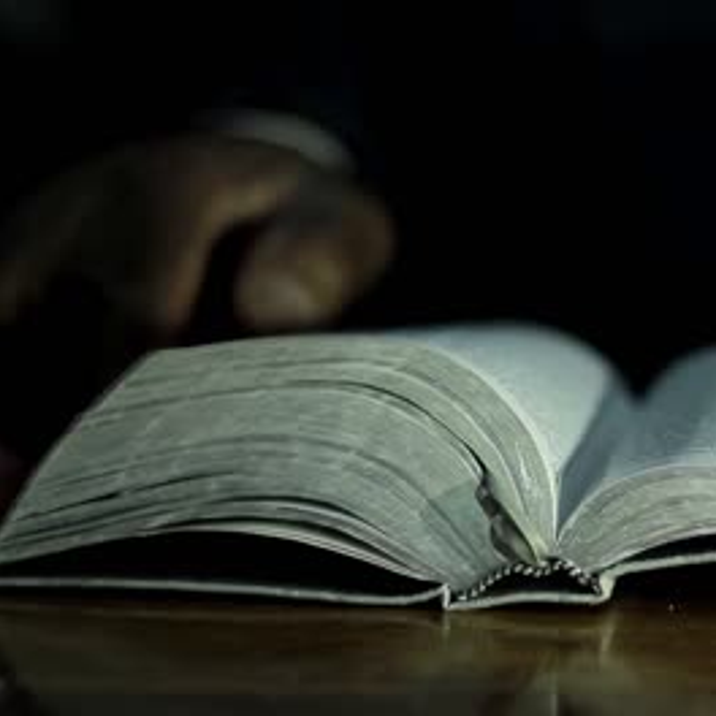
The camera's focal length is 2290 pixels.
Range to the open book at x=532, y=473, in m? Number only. 0.55
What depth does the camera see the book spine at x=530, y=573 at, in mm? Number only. 542
